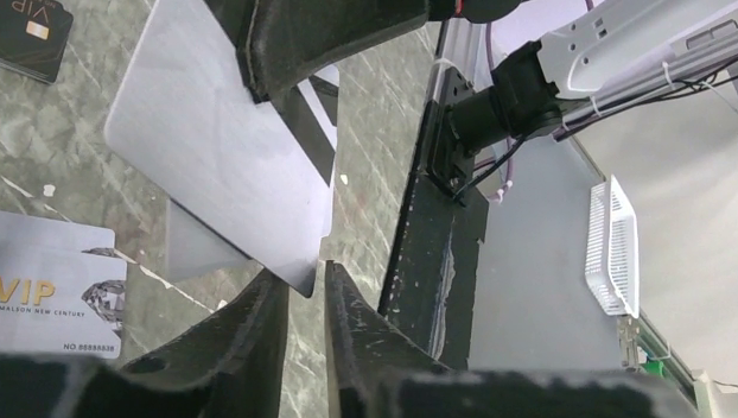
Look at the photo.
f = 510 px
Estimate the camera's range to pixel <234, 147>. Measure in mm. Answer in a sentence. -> From where the picture was taken, pixel <234, 147> is about 100 millimeters away.
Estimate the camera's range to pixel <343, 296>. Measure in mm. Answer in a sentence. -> From where the picture was taken, pixel <343, 296> is about 109 millimeters away.
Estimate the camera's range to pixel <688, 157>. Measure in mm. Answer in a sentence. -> From where the picture was taken, pixel <688, 157> is about 1159 millimeters away.
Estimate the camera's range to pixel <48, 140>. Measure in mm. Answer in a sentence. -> From where the picture was taken, pixel <48, 140> is about 274 millimeters away.
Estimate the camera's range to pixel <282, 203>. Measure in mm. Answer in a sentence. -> From where the picture was taken, pixel <282, 203> is about 121 millimeters away.
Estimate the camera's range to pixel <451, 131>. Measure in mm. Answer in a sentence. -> From where the picture was taken, pixel <451, 131> is about 607 millimeters away.
